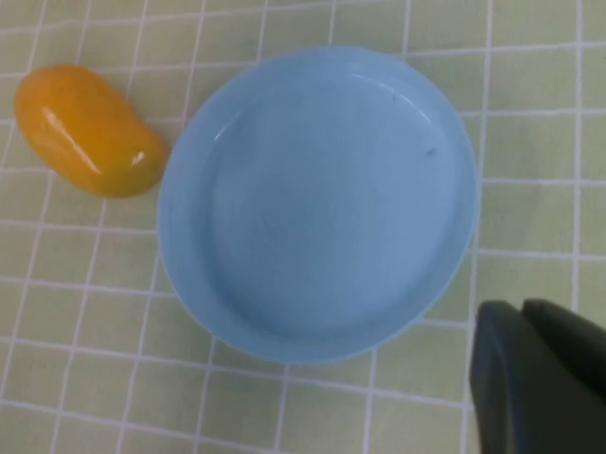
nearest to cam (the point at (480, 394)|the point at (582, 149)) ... point at (480, 394)
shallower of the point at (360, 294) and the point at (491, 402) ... point at (491, 402)
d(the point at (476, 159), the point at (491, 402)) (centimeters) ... 23.3
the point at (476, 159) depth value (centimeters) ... 31.8
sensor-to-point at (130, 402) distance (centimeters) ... 34.6
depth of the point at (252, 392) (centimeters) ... 32.6
